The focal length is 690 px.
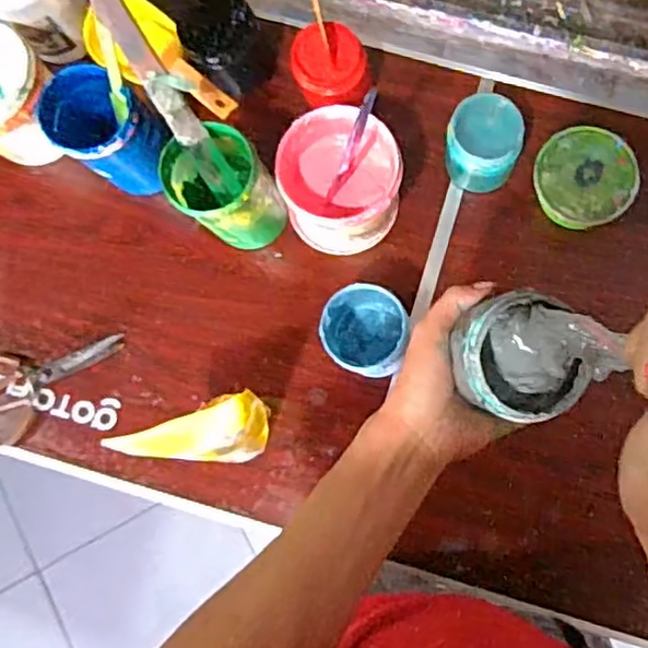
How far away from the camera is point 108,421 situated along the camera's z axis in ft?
2.765

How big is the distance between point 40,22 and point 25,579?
46.38 inches

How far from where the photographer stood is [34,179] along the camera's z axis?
2.960 feet

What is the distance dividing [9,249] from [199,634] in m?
0.612

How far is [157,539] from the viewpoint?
156.0 centimetres

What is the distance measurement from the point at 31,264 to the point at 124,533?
848 millimetres

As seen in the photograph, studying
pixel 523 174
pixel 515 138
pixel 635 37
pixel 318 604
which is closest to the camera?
pixel 318 604

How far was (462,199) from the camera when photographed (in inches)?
31.68

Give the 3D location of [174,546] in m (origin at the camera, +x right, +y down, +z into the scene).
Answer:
(-0.301, 0.468, 1.559)

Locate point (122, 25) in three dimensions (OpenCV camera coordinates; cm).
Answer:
(-16.7, -25.8, 61.5)

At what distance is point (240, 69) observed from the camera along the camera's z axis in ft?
2.728

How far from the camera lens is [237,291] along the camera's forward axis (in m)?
0.849

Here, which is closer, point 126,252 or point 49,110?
point 49,110

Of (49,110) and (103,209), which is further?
(103,209)

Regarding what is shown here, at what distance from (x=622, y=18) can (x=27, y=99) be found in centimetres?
117.1

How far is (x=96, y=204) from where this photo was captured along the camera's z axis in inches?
34.62

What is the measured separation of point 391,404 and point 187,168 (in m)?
0.414

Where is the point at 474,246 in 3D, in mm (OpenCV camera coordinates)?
(183, -94, 801)

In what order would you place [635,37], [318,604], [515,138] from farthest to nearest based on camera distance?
[635,37] > [515,138] > [318,604]

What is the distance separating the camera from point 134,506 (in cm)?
155.8

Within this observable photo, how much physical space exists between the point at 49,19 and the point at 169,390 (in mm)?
438

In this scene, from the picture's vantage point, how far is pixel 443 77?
798 mm

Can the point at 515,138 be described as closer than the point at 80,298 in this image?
Yes
